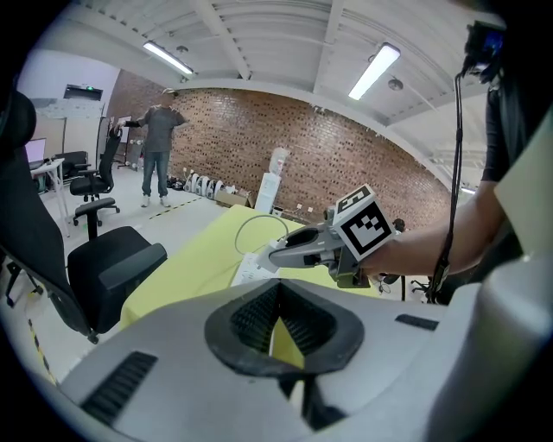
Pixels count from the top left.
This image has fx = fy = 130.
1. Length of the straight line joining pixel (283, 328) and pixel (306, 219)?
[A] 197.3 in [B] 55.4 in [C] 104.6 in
C
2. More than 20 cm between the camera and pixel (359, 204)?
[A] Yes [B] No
B
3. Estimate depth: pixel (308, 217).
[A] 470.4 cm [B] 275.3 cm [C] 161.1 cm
B
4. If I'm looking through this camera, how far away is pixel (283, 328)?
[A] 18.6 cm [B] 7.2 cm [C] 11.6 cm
A
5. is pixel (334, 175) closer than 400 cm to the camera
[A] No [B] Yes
B
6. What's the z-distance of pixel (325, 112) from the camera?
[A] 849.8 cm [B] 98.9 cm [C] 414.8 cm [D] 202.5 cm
D
